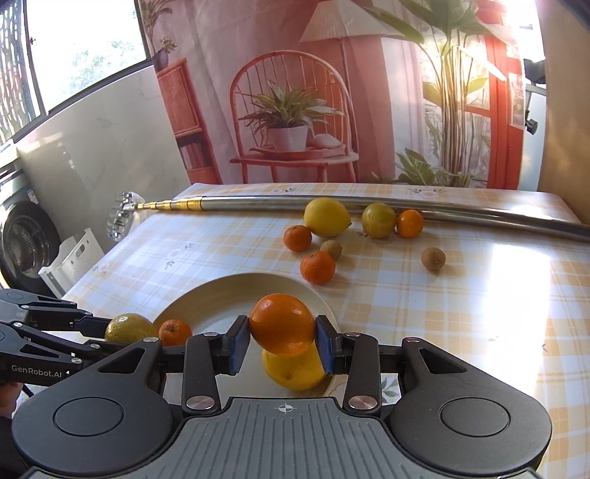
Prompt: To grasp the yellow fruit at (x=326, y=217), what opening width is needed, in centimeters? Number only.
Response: 5.9

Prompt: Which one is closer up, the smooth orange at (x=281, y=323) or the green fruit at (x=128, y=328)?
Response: smooth orange

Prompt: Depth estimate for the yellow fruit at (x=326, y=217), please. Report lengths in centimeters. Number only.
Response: 35.9

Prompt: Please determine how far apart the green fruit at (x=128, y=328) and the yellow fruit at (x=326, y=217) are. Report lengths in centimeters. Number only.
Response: 27.0

